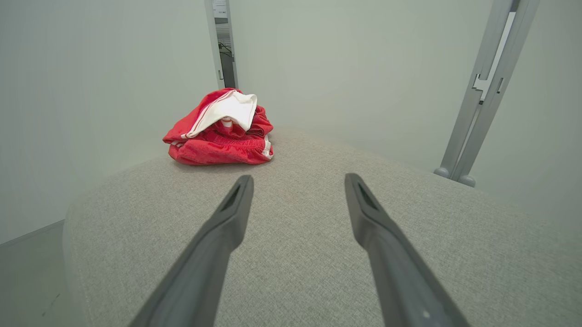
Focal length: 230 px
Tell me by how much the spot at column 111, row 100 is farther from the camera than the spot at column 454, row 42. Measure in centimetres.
16.2 centimetres
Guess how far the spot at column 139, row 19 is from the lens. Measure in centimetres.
67.3 centimetres
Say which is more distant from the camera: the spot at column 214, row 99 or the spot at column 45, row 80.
the spot at column 45, row 80
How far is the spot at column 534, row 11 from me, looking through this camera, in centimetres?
42.5 centimetres
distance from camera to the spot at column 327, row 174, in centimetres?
38.0 centimetres
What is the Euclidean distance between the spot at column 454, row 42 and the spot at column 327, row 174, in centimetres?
48.7 centimetres
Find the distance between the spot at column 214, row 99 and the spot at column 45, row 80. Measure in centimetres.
52.6 centimetres
